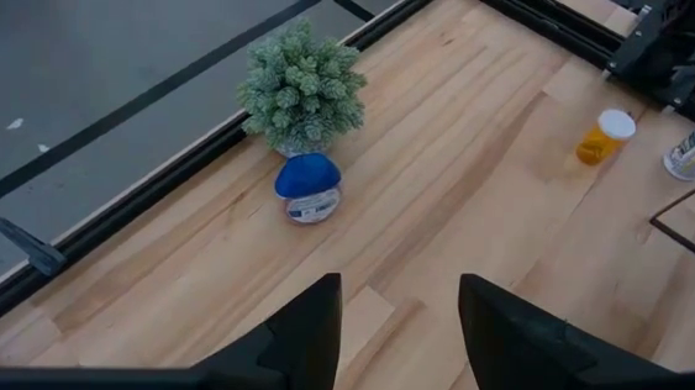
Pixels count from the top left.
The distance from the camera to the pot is 45.2 centimetres.
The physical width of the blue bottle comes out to 6.6 centimetres.
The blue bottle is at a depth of 40.8 centimetres.
